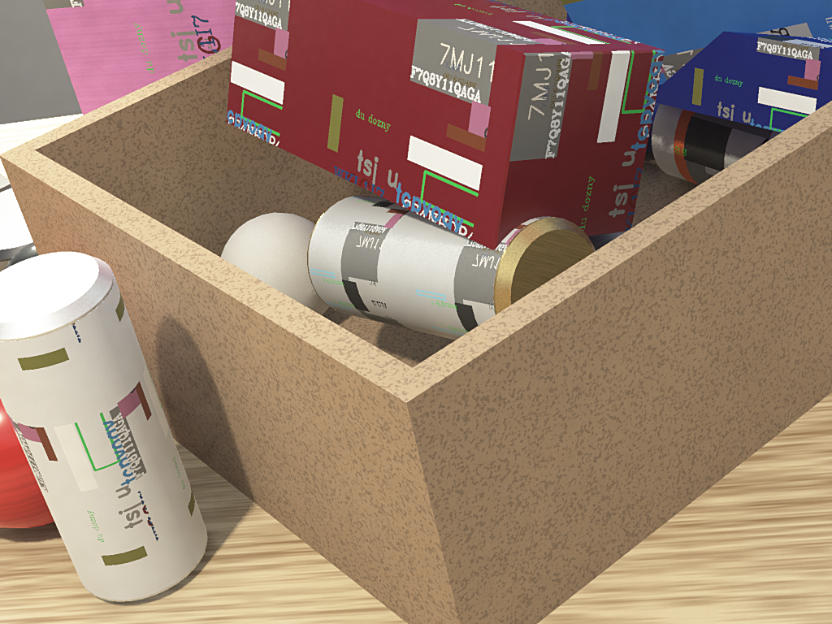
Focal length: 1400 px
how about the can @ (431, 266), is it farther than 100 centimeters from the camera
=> No
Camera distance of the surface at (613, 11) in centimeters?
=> About 61.2 centimeters
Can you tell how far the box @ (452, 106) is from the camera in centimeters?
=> About 51.8 centimeters
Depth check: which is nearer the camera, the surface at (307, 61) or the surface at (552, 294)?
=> The surface at (552, 294)
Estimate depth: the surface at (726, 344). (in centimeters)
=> About 51.5 centimeters
